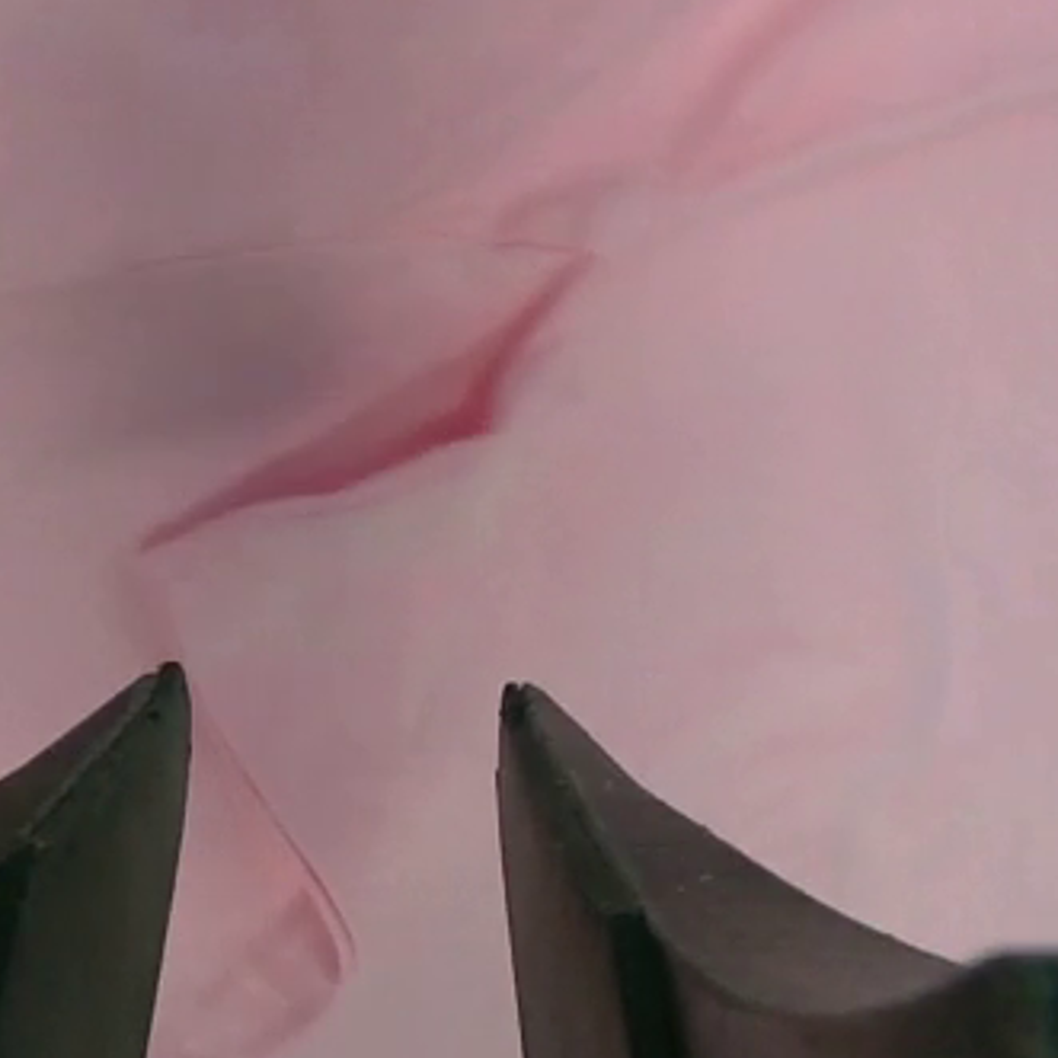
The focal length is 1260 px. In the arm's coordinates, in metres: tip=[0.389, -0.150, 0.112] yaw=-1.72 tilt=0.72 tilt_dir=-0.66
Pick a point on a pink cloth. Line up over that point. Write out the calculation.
Pink cloth: at (768, 270)
Going straight down, the gripper lands at: (162, 527)
Error right in the picture ≈ 0.130 m
Error up in the picture ≈ 0.047 m
Picture right, in the arm's axes = (cos(yaw), sin(yaw)) = (cos(-1.72), sin(-1.72)) = (-0.149, -0.989)
Picture up, in the arm's axes = (-sin(yaw), cos(yaw)) = (0.989, -0.149)
Move = error right × picture right + error up × picture up = 0.130 × (-0.149, -0.989) + 0.047 × (0.989, -0.149) = (0.027, -0.136) m
Target = tip + move = (0.389, -0.150) + (0.027, -0.136) = (0.416, -0.286) m
Length of the move = √(0.027² + (-0.136)²) = 0.139 m
Already lined up (within 0.02 m)? 0.139 ≥ 0.02, so no
